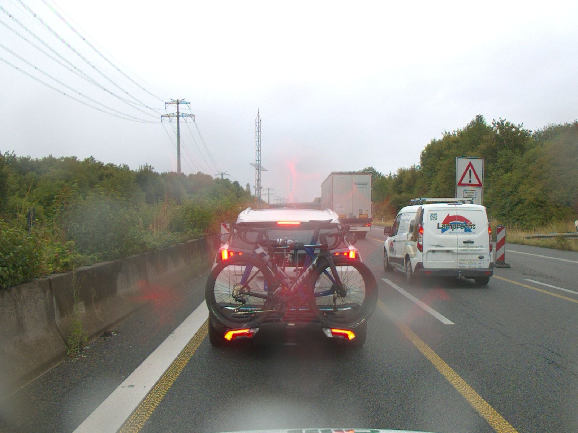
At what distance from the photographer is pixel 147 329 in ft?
25.7

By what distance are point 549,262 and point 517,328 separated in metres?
12.4

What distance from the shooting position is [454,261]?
39.3 feet

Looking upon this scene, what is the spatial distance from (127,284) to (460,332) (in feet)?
16.1

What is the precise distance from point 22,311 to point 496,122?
5719cm

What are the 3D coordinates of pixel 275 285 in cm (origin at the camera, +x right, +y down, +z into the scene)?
(-13, 65, 576)

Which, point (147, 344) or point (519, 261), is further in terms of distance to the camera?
point (519, 261)

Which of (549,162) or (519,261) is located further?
(549,162)

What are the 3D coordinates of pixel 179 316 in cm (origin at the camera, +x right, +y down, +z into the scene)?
(-165, 144, 883)

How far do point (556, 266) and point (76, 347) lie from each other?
15.3 m

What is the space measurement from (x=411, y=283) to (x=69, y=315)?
8173 millimetres

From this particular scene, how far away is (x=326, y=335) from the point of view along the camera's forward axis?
540 centimetres

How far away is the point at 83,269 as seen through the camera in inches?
285

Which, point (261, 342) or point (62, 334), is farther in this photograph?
point (62, 334)

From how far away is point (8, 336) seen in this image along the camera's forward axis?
5.21 meters

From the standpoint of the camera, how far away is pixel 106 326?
7401 millimetres

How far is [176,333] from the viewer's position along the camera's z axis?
24.5 ft

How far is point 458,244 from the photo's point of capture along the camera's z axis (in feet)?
39.4

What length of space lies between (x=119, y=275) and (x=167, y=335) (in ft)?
5.38

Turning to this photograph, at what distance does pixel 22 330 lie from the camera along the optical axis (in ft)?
18.1

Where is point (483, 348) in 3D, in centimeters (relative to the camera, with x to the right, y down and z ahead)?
(222, 145, 663)

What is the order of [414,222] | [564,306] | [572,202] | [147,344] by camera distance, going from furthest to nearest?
[572,202]
[414,222]
[564,306]
[147,344]

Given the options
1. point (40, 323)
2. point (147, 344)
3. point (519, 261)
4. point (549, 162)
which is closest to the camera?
point (40, 323)
